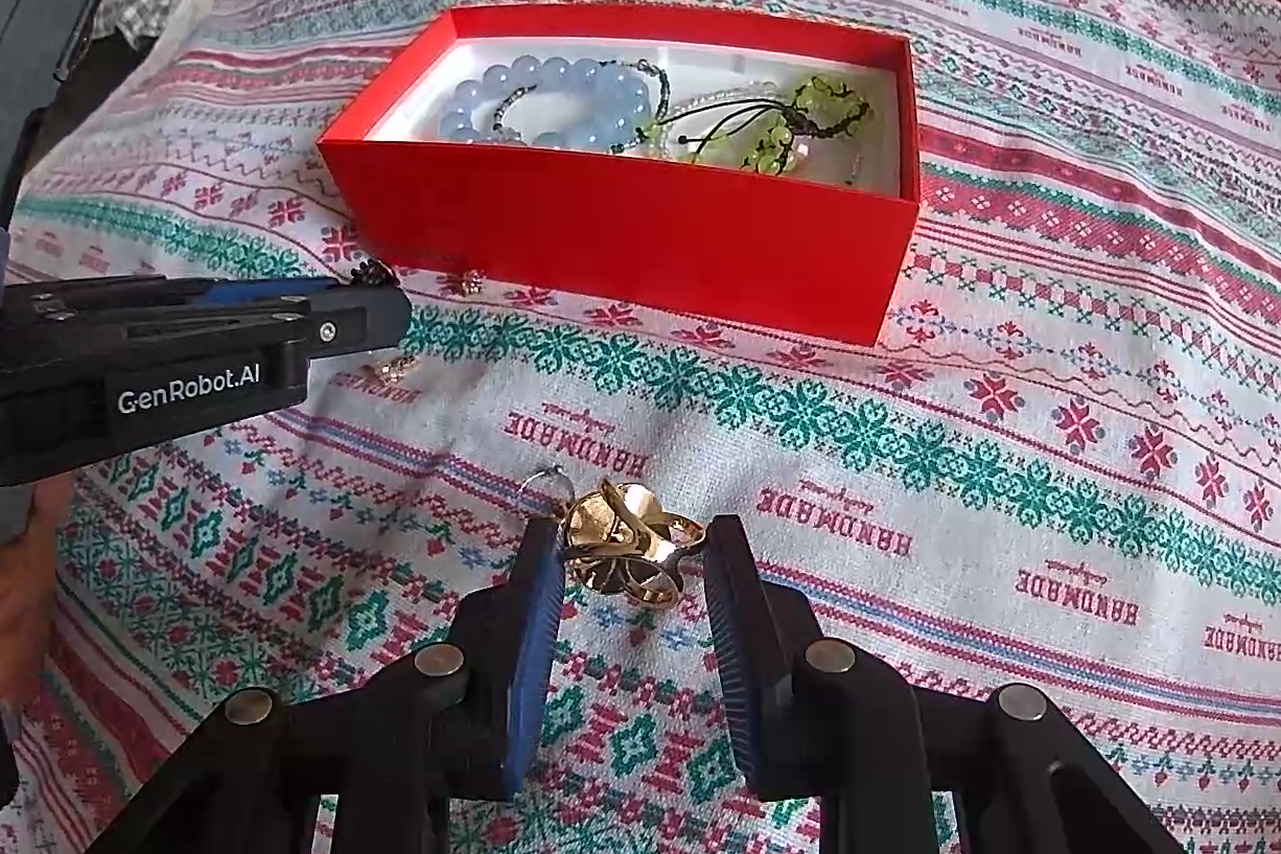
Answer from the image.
The breadth of the gold ornament is about 25 mm.
Of the red box and the gold ornament, the more distant from the viewpoint is the red box.
The segment joining the gold ornament at (620, 540) and the red box at (614, 232) has a length of 90 mm.
